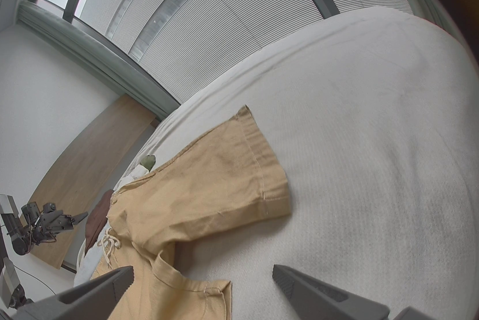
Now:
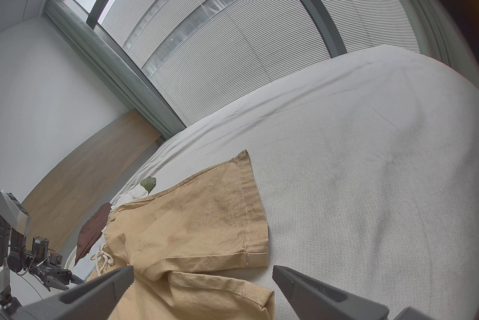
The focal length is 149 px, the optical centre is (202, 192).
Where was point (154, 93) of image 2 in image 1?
[143, 74]
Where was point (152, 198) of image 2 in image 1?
[153, 173]
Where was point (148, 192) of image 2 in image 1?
[149, 169]
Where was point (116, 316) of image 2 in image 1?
[124, 299]
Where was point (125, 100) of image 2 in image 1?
[114, 87]
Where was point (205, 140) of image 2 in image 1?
[202, 109]
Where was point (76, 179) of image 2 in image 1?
[76, 172]
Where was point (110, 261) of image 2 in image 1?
[117, 243]
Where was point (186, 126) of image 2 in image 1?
[180, 103]
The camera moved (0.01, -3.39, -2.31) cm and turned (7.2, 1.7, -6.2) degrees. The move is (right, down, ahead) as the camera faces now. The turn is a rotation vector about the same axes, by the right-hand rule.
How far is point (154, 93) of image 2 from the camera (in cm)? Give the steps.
Same point in image 1: (143, 74)
Lens distortion: too large to triangulate
Depth ≈ 116.3 cm
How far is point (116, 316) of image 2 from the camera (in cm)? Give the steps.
Same point in image 1: (124, 299)
Lens distortion: too large to triangulate
Depth ≈ 18.3 cm
